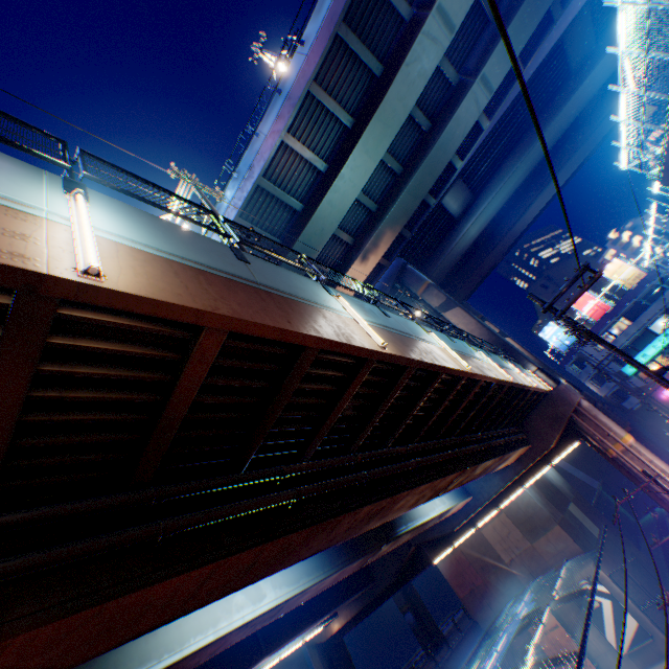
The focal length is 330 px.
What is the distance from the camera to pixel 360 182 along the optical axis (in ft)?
67.2

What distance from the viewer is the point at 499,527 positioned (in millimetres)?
30969

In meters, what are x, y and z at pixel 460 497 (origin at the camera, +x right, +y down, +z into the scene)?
(8.45, 10.90, 22.44)

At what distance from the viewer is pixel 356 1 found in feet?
52.7

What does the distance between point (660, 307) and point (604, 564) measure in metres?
33.5

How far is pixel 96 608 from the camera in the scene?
161 inches

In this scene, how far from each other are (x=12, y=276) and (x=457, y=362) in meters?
10.4

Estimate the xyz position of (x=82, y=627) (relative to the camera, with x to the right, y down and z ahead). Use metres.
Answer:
(-3.18, 3.69, 4.21)

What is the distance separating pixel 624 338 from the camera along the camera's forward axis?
146ft

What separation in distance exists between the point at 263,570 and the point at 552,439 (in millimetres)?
20691

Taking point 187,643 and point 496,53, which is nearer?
point 187,643

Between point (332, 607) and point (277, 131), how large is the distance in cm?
3049

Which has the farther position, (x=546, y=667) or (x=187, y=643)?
(x=546, y=667)

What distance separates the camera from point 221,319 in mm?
4172

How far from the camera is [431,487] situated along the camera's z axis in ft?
38.8

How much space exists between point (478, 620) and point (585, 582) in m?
10.7

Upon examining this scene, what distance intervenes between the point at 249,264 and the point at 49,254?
3284 mm

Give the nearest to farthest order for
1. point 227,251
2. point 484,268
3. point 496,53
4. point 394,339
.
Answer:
point 227,251
point 394,339
point 496,53
point 484,268

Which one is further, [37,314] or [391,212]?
[391,212]

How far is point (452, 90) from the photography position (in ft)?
69.8

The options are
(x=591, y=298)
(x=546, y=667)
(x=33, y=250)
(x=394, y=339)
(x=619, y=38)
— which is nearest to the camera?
(x=33, y=250)

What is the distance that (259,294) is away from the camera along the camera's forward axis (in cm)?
541

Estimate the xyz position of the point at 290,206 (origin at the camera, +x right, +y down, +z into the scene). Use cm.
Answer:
(-277, -800, 2089)
